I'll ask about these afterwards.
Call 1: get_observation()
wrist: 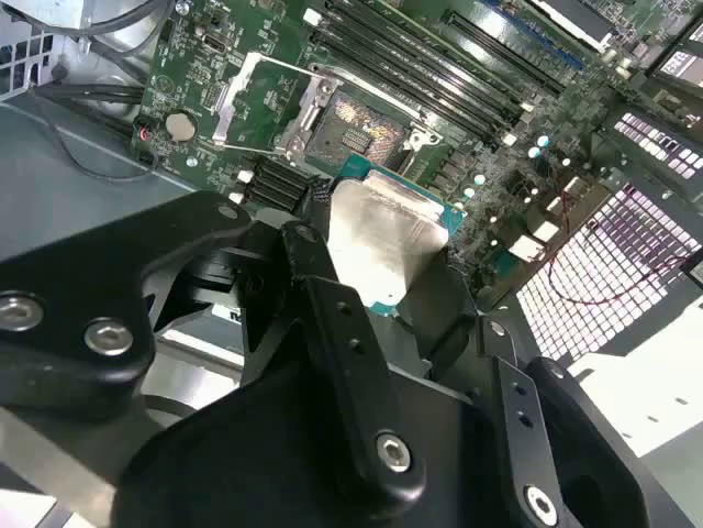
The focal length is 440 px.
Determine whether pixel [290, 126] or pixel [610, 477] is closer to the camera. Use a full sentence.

Weighing pixel [290, 126] against pixel [610, 477] for camera distance, the nearer is pixel [610, 477].

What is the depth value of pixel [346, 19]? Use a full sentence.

Measured from the camera, pixel [346, 19] is 26.4 centimeters away.

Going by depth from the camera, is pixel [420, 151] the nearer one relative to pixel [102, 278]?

No.

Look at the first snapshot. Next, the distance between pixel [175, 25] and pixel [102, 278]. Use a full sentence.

Pixel [175, 25] and pixel [102, 278] are 26.2 centimeters apart.

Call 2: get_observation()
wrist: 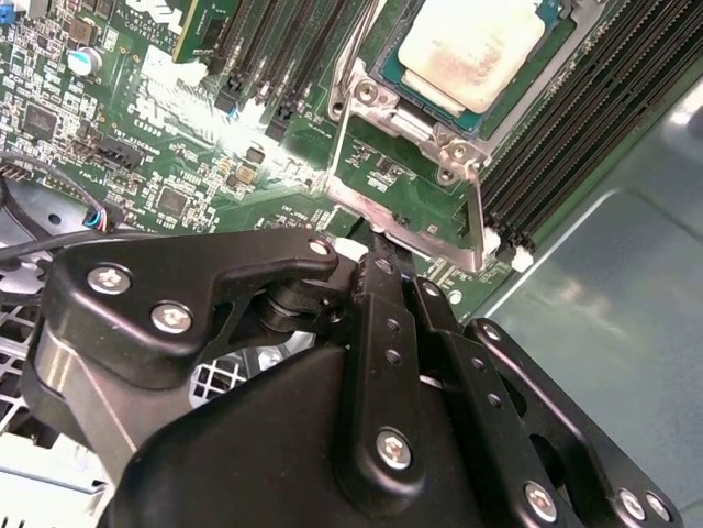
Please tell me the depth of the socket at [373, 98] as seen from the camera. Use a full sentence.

The camera depth at the socket at [373, 98] is 16.8 centimeters.

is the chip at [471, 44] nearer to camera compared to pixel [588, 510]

No.

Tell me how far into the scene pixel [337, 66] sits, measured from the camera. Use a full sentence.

Seen from the camera, pixel [337, 66] lies at a depth of 16.6 centimeters.

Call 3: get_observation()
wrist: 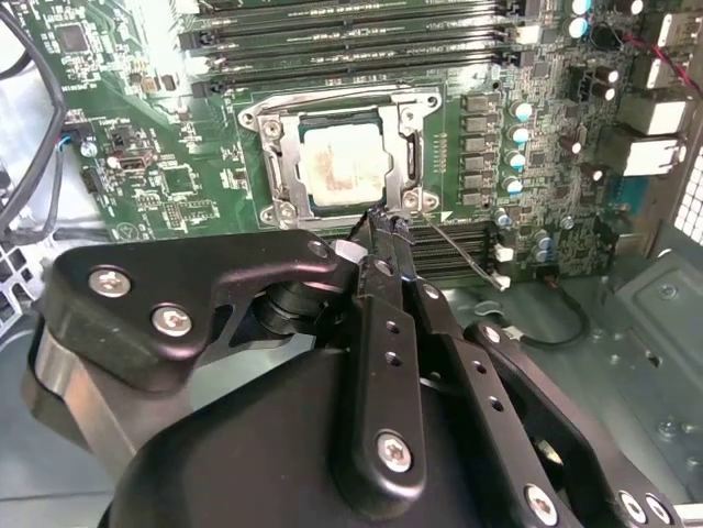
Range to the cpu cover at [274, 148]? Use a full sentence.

From the viewpoint of this photo, the cpu cover at [274, 148] is 22.8 centimeters away.

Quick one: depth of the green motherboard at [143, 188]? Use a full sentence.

The camera depth at the green motherboard at [143, 188] is 24.2 centimeters.

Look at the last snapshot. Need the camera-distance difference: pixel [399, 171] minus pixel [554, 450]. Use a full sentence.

Relative to the camera, pixel [399, 171] is deeper than pixel [554, 450] by 13.7 centimeters.

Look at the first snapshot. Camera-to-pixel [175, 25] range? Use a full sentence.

In camera coordinates, pixel [175, 25] has a depth of 27.1 centimeters.

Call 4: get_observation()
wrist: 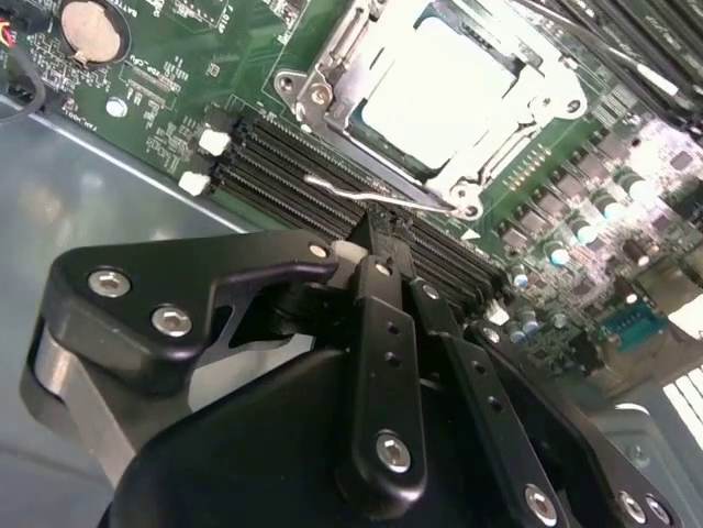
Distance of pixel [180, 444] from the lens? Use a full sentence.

The camera sees pixel [180, 444] at a depth of 5.7 centimeters.

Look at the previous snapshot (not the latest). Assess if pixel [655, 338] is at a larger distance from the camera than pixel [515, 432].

Yes.

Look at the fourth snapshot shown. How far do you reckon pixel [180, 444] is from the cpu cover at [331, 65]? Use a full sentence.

Taking depth into account, pixel [180, 444] and the cpu cover at [331, 65] are 13.6 centimeters apart.

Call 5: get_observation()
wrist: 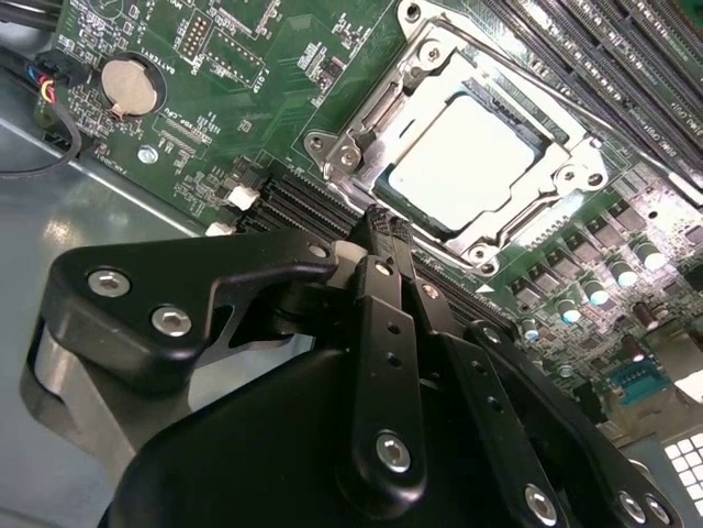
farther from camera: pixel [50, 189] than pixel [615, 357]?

No.

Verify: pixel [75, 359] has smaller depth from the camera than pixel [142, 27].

Yes.

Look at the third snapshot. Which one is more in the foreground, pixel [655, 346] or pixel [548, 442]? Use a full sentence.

When pixel [655, 346] and pixel [548, 442] are compared by distance to the camera, the closer is pixel [548, 442].

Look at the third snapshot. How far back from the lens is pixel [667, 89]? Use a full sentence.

The distance from the camera to pixel [667, 89] is 20.1 centimeters.

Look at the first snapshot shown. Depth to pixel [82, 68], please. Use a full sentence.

Relative to the camera, pixel [82, 68] sits at a depth of 30.2 centimeters.

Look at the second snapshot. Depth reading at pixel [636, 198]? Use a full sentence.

Pixel [636, 198] sits 17.9 centimeters from the camera.

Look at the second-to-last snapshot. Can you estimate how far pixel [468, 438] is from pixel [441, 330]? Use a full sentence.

The 3D distance between pixel [441, 330] and pixel [468, 438] comes to 3.4 centimeters.

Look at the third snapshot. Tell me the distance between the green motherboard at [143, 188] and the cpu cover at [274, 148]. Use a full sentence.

The Euclidean distance from the green motherboard at [143, 188] to the cpu cover at [274, 148] measures 8.0 centimeters.

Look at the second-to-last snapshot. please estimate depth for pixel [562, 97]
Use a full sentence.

The distance from the camera to pixel [562, 97] is 16.0 centimeters.

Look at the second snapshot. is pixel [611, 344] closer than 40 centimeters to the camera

Yes.

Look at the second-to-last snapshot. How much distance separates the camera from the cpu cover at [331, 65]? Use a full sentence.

The distance from the camera to the cpu cover at [331, 65] is 15.5 centimeters.

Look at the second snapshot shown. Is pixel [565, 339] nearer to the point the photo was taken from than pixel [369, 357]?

No.

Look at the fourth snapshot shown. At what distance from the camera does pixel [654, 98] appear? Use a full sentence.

Pixel [654, 98] is at a depth of 16.0 centimeters.

